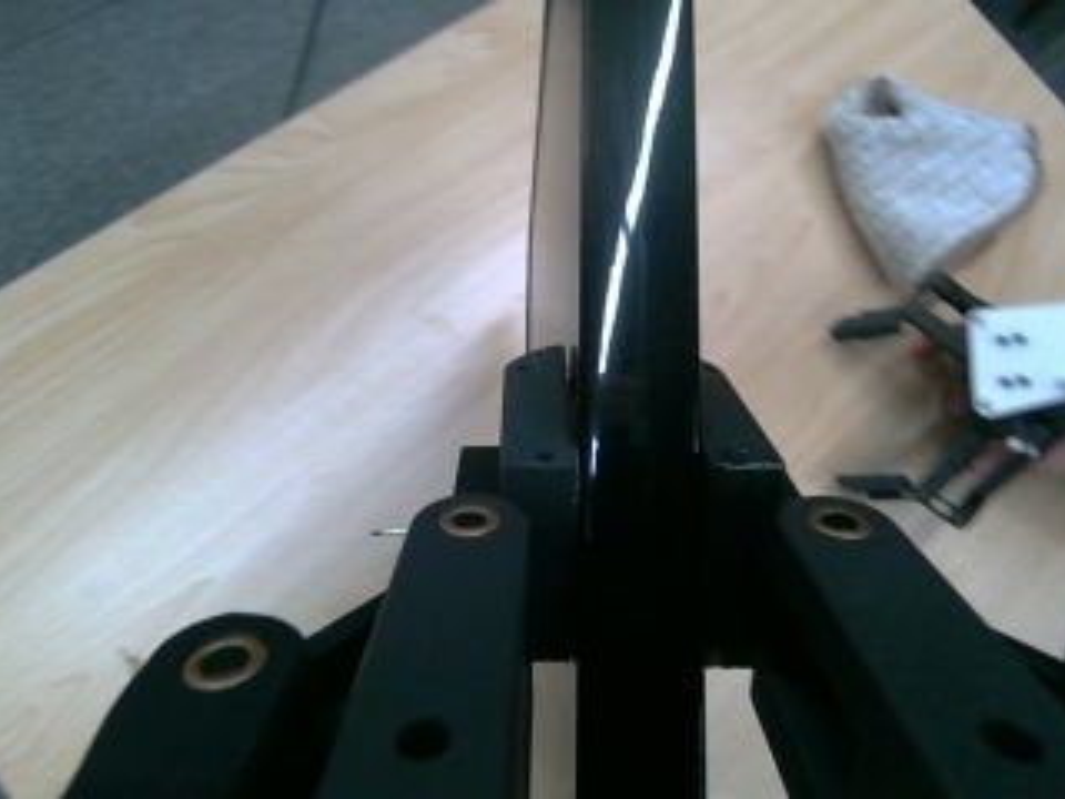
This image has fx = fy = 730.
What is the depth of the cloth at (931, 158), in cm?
48.4
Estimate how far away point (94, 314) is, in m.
0.395
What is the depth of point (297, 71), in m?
1.159
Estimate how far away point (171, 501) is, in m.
0.382
